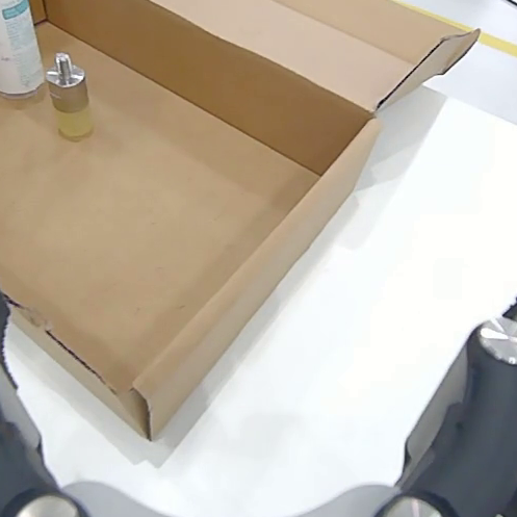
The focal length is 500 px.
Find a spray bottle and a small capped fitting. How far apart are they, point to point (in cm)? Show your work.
Spray bottle: pixel (2, 20), depth ≈ 34.1 cm
Small capped fitting: pixel (73, 104), depth ≈ 34.6 cm
Gap across the image ≈ 7.5 cm
Depth gap = 34.6 - 34.1 = 0.5 cm
Distance = sqrt(gap across the image^2 + depth gap^2) = sqrt(7.5^2 + 0.5^2) = 7.5 cm
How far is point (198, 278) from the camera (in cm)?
30.6
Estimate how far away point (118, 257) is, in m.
0.31
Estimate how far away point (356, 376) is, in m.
0.28
